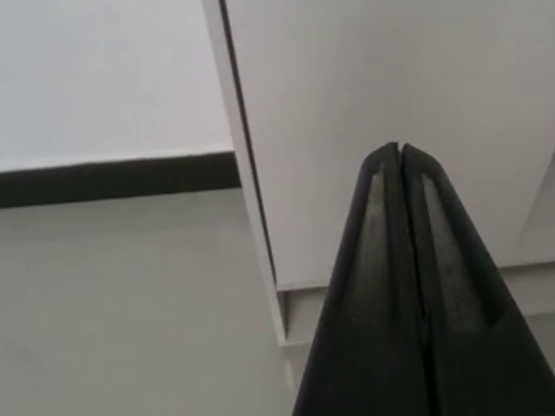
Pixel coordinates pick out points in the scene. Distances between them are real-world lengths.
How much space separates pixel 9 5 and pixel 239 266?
34.5 cm

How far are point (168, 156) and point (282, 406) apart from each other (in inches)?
12.45

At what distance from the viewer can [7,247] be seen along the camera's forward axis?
27.12 inches

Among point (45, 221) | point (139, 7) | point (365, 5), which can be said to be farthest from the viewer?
point (45, 221)

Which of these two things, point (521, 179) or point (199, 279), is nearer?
point (521, 179)

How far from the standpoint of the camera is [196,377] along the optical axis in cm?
57.5

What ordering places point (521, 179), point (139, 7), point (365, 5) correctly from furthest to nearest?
point (139, 7), point (521, 179), point (365, 5)

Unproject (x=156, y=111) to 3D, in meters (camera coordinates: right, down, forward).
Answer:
(-0.133, -0.108, 0.626)

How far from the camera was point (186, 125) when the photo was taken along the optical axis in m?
0.64

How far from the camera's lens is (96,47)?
0.57m

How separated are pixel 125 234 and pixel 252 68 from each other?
0.43 metres

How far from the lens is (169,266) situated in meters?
0.65

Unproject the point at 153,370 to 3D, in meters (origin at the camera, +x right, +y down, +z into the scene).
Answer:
(-0.125, 0.166, 0.585)

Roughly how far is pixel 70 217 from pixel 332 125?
18.56 inches

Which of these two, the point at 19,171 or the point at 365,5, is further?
the point at 19,171

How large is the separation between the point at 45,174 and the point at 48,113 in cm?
8.9

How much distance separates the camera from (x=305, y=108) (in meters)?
0.32

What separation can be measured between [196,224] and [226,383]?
0.647ft

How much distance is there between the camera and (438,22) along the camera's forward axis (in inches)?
11.06

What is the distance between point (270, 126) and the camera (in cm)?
33.2

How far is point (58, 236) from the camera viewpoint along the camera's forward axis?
69.0cm

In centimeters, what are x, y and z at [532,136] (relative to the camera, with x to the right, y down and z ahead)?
(17.4, -4.9, 34.9)

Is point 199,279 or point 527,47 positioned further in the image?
point 199,279
